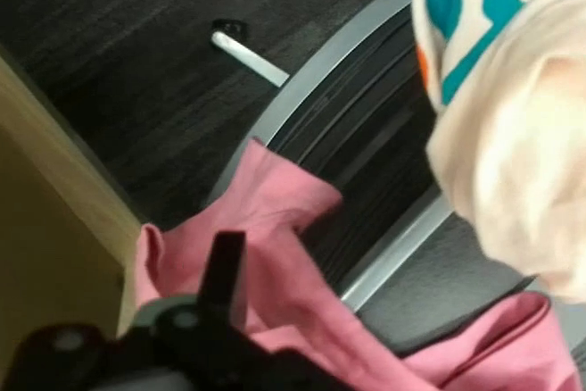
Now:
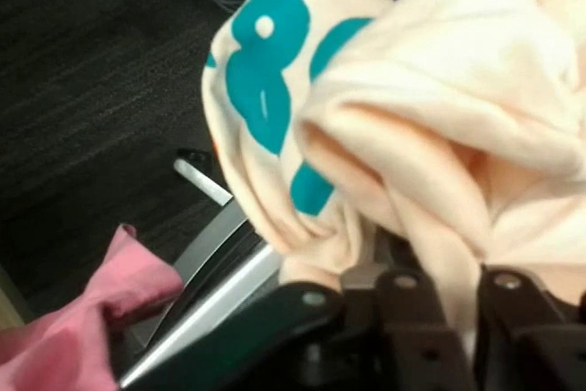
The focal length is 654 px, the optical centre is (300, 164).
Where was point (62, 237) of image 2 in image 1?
[111, 115]
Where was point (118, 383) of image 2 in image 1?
[340, 300]
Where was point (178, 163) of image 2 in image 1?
[216, 36]
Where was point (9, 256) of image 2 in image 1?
hidden
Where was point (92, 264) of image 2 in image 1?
[142, 139]
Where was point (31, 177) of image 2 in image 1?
[73, 59]
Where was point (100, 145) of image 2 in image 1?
[135, 22]
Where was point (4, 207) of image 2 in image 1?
[52, 91]
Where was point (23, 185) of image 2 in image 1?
[66, 67]
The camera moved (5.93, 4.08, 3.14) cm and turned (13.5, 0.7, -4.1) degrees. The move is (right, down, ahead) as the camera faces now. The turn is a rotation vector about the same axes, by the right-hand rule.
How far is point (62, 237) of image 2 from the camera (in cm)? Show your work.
In image 1: (111, 115)
Lens distortion: small
Without the rotation = (111, 115) rotated by (-13.5, -0.7, 4.1) degrees = (99, 256)
Parallax in x = 99 − 62 = 37 px
Pixels from centre = 99 − 300 = -201 px
Depth = (focal length × move right − pixels from centre × move ahead) ÷ parallax = (654 × 5.93 − (-201) × 3.14) ÷ 37 = (3878.22 − (-631.14)) ÷ 37 = 4509.36 ÷ 37 = 121.9 cm
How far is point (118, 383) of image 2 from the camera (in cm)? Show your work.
In image 1: (340, 300)
Lens distortion: small
Without the rotation = (340, 300) rotated by (-13.5, -0.7, 4.1) degrees = (318, 475)
Parallax in x = 318 − 118 = 200 px
Pixels from centre = 318 − 300 = 18 px
Depth = (focal length × move right − pixels from centre × move ahead) ÷ parallax = (654 × 5.93 − 18 × 3.14) ÷ 200 = (3878.22 − 56.52) ÷ 200 = 3821.7 ÷ 200 = 19.1 cm
